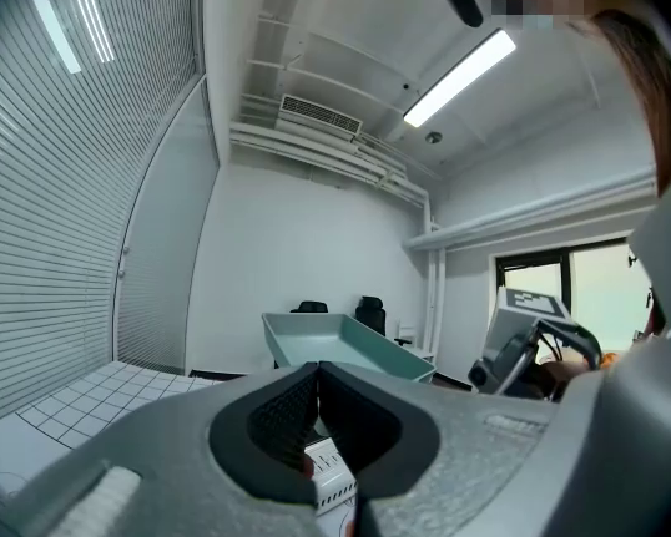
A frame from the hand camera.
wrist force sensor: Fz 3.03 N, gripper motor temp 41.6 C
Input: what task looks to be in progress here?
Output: Possibly picking up a small white object
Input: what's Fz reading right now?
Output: Fz is reading 3.03 N.
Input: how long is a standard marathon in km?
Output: About 42.2 km
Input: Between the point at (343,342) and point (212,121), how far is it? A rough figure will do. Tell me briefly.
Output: Just about 183 cm.
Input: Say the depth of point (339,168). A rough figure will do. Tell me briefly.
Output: Somewhere near 219 cm.
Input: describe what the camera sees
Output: A fisheye view past black gripper jaws into a white room with a pale green open-topped bin, black office chairs, exposed pipes, a ribbed wall and another device with a marker pattern on the right.
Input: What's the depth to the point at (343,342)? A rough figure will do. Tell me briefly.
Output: About 31 cm from the camera.
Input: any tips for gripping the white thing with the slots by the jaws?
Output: Center it between the jaws and close slowly with light force so it doesn't slip or get crushed.
